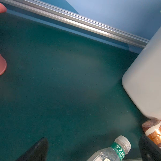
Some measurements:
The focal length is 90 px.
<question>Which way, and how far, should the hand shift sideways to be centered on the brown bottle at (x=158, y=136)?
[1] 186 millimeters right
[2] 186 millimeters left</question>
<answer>[1] 186 millimeters right</answer>
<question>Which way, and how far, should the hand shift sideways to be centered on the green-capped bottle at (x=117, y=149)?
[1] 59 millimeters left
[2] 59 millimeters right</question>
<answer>[2] 59 millimeters right</answer>
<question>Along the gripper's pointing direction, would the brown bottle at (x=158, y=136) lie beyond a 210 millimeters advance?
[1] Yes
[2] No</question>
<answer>[2] No</answer>
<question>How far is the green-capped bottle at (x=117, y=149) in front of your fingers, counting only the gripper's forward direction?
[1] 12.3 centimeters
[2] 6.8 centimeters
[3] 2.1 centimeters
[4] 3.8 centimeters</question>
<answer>[2] 6.8 centimeters</answer>
